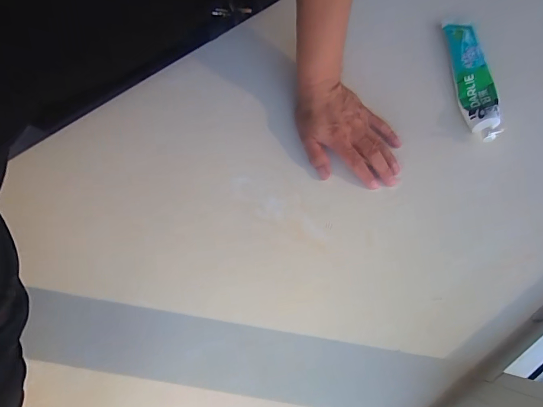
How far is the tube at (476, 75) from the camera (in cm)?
51.3
